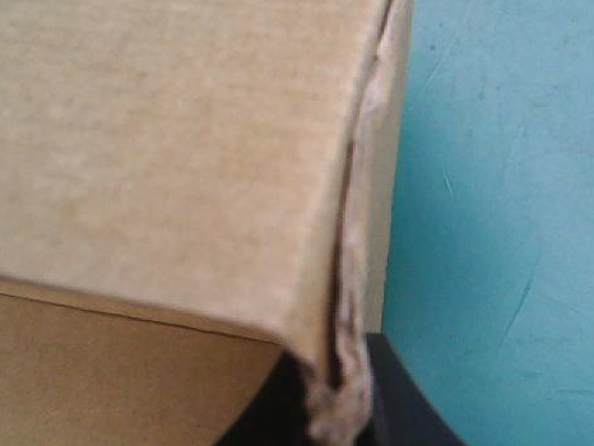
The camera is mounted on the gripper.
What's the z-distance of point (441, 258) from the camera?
It's 258 mm away.
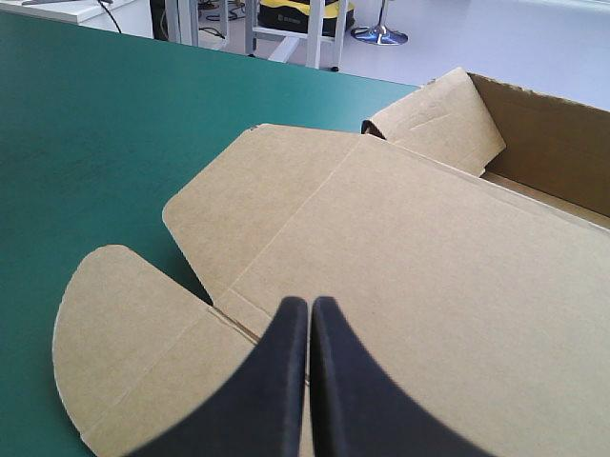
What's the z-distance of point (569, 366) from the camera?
It's 252 mm away.
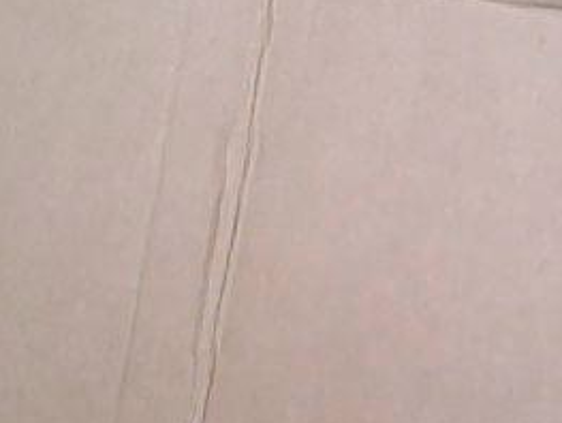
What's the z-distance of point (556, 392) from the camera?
It's 271 mm away.
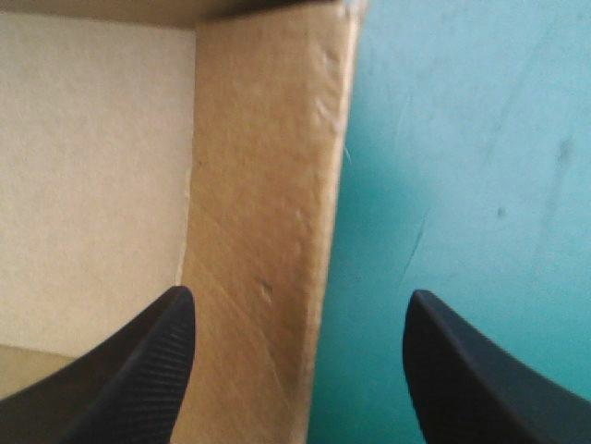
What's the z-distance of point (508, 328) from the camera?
It's 217 mm away.
